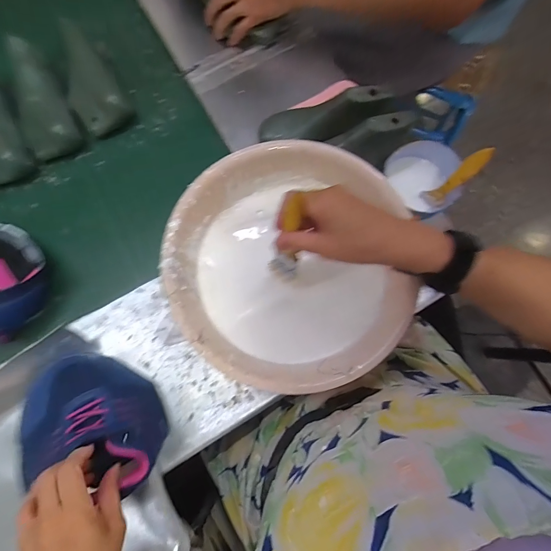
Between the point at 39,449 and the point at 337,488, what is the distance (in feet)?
1.28

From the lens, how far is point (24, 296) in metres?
0.53

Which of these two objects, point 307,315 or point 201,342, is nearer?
point 201,342

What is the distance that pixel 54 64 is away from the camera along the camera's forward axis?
62.6 cm

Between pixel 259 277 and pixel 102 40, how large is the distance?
0.58m

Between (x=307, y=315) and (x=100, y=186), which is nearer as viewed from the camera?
(x=307, y=315)

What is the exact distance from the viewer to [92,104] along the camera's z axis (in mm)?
610

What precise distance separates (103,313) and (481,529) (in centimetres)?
51.2

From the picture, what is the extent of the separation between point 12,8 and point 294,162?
646mm

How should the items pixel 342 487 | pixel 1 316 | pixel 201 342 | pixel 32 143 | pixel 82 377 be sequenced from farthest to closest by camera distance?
pixel 32 143
pixel 1 316
pixel 82 377
pixel 201 342
pixel 342 487

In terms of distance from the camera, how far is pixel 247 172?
0.47 meters

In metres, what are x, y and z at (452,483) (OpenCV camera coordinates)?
(0.111, 0.131, 0.215)

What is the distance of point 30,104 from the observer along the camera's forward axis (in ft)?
1.93

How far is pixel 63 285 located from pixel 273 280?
1.138 ft

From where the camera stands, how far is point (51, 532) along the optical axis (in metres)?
0.31

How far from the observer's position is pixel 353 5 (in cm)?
52.4

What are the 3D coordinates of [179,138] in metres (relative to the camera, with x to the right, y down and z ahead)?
(-0.171, -0.245, 0.613)

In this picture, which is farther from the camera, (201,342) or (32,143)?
(32,143)

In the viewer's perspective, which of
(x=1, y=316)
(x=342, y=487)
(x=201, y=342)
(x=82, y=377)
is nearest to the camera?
(x=342, y=487)

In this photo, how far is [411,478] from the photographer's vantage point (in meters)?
0.23

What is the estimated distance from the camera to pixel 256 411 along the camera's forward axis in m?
0.49

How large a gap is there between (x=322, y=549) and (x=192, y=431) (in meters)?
0.30

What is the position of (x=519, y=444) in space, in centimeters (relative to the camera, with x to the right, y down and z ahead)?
(15.5, 10.8, 21.9)
